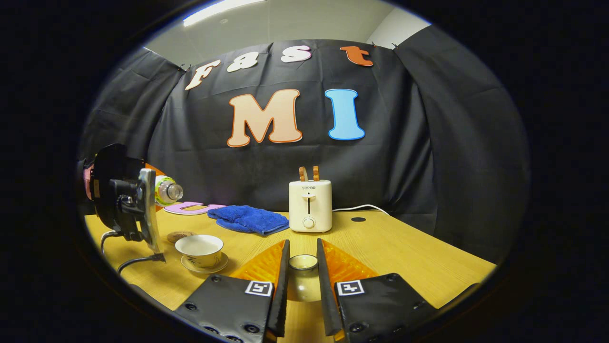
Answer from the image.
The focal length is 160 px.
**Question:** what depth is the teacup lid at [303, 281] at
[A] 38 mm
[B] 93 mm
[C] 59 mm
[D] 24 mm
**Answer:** [B]

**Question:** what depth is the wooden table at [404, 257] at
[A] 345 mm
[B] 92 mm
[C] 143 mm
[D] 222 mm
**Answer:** [D]

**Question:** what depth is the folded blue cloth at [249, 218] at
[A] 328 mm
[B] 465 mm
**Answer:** [B]

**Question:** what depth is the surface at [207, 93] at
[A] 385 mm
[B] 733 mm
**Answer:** [B]

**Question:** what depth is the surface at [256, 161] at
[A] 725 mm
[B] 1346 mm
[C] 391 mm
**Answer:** [A]

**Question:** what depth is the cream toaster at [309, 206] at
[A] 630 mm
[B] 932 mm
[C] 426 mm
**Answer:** [C]

